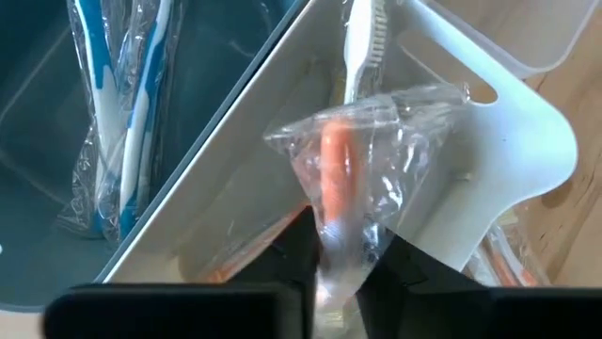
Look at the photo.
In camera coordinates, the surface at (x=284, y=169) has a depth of 20 centimeters.
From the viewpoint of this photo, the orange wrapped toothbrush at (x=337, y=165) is 8 centimeters away.
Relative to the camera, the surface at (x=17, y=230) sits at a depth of 15 centimeters.
